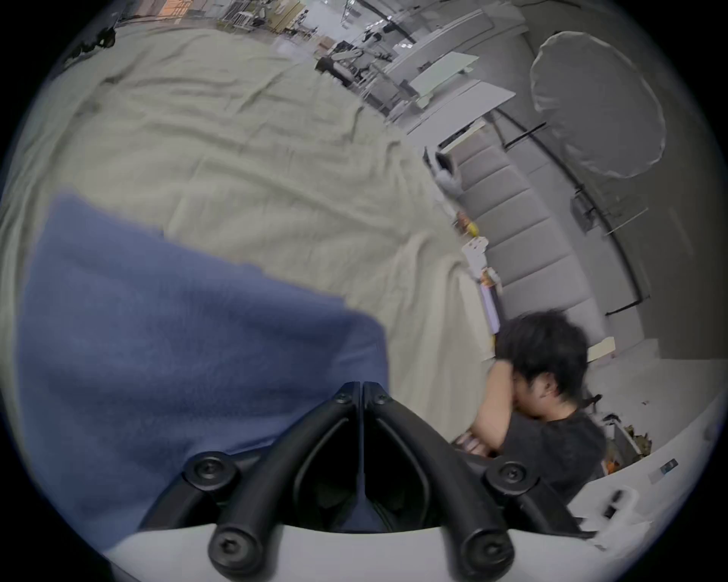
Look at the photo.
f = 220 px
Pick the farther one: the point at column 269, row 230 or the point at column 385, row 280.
the point at column 385, row 280
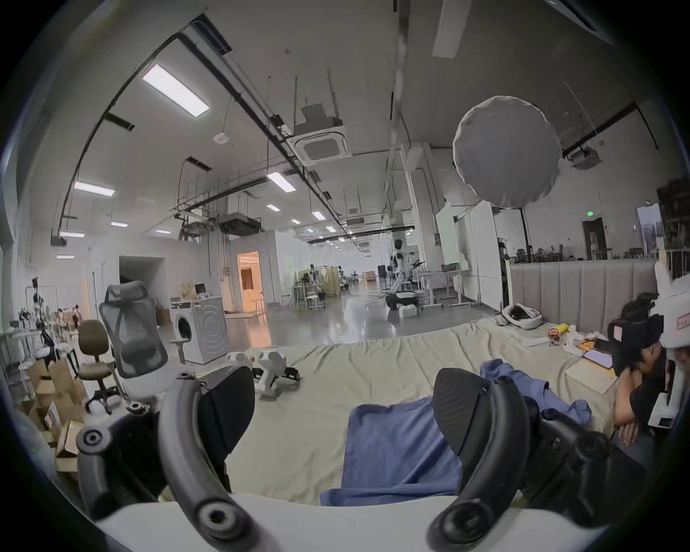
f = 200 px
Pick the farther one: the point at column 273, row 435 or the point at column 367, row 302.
the point at column 367, row 302
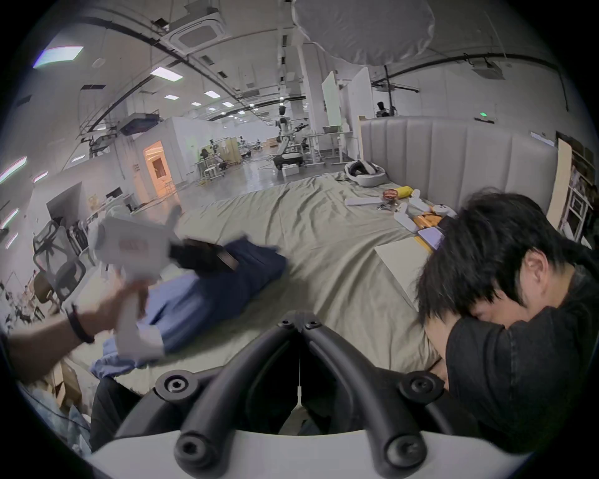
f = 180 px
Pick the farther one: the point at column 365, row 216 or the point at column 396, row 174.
the point at column 396, row 174
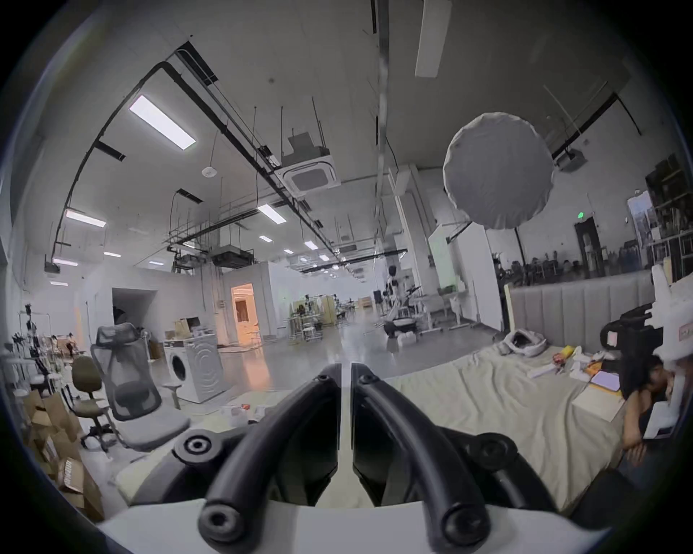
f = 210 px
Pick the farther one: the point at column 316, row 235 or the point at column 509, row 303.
the point at column 316, row 235
